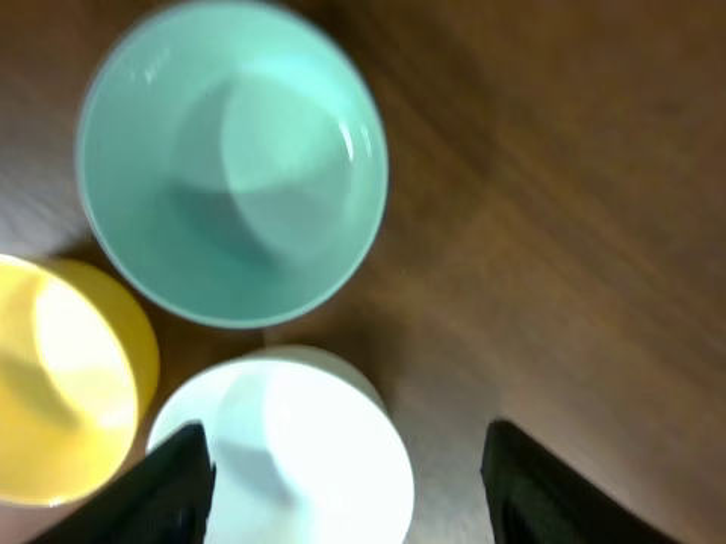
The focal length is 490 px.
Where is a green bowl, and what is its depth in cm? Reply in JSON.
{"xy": [232, 150], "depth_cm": 22.6}
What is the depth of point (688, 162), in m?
0.21
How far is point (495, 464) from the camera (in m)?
0.09
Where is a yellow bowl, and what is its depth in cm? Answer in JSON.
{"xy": [20, 372], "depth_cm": 26.3}
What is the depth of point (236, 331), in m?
0.25
